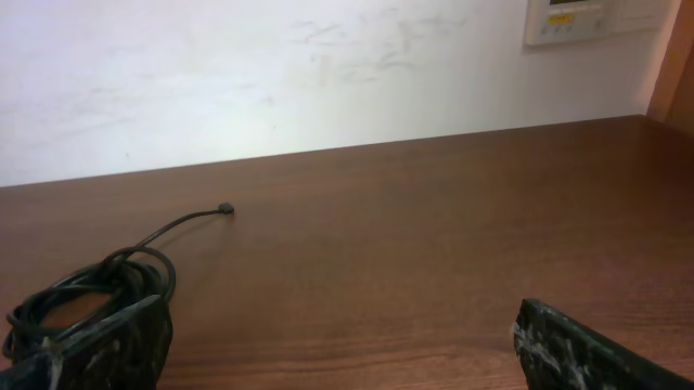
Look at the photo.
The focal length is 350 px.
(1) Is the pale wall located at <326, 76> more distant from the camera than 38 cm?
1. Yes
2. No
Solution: 1.
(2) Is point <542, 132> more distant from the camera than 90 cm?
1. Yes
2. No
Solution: 2.
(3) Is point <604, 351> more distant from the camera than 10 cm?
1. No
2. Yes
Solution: 1.
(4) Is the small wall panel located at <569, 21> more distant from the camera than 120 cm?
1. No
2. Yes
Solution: 1.
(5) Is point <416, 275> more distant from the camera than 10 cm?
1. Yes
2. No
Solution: 1.
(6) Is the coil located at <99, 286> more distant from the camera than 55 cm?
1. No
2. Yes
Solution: 1.
